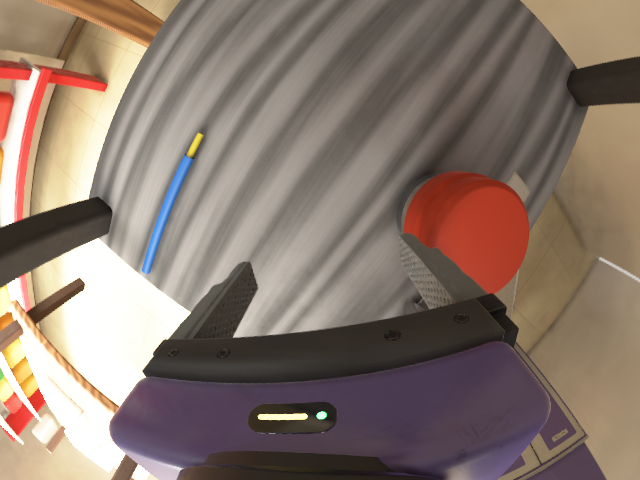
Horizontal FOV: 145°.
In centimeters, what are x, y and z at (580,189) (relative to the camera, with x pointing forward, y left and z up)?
(74.3, -126.2, 24.5)

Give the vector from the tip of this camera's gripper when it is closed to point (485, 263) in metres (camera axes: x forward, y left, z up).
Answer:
(-0.010, -0.130, -0.002)

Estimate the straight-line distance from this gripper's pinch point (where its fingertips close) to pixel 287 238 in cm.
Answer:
11.5

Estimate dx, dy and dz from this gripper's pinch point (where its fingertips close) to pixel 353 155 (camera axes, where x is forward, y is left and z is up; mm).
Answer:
(74, -32, 108)

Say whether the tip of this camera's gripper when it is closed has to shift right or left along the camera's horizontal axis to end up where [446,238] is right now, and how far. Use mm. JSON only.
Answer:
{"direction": "right", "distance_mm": 89}

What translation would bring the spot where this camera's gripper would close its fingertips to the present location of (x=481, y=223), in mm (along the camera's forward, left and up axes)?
(-20, -118, 30)

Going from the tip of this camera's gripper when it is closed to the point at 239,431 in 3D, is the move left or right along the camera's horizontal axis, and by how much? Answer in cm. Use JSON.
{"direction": "left", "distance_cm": 2.1}

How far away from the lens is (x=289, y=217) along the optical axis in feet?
0.927

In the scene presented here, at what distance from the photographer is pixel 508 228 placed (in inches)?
6.50

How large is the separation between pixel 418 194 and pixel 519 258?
110mm

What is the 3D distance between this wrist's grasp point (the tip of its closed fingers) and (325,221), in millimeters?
105

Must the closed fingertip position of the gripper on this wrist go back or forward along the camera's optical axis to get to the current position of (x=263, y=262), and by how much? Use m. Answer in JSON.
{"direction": "forward", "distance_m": 0.115}

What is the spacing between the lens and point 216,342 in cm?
7.5

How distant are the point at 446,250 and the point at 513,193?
0.247ft

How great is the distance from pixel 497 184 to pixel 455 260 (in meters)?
0.068

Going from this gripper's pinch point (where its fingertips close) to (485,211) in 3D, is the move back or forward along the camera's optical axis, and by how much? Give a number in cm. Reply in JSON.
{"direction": "back", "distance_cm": 2.3}

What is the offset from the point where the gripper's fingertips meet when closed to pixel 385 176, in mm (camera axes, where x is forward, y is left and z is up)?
(80, -68, 86)

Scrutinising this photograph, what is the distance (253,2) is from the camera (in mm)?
202

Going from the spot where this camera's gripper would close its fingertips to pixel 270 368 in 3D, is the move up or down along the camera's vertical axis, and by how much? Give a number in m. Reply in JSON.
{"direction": "down", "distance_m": 0.017}

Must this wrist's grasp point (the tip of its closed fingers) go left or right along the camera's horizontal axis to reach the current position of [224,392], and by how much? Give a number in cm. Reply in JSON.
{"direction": "left", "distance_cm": 2.8}
